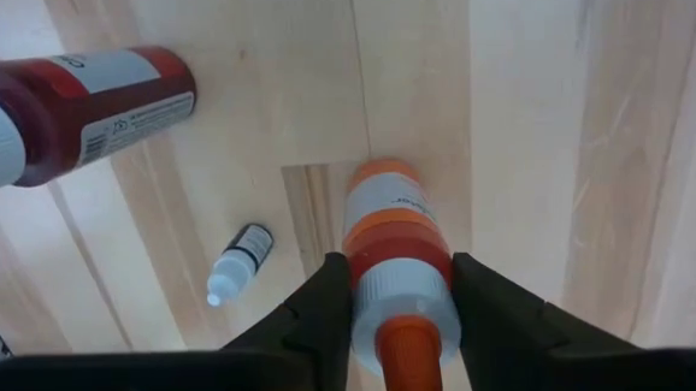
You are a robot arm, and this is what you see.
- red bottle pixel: [84, 102]
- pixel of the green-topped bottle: not visible
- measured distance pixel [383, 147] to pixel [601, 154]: 4 inches
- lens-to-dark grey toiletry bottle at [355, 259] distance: dark grey toiletry bottle not visible
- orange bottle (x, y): [391, 241]
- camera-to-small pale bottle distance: 7 inches
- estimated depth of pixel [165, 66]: 6 inches
